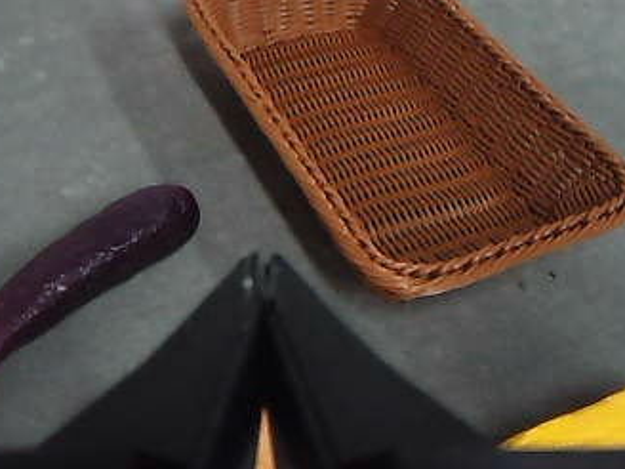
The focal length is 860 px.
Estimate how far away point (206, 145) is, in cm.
58.3
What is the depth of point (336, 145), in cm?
59.1
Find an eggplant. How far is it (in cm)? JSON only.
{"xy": [61, 267], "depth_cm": 45.5}
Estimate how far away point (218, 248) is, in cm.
51.9
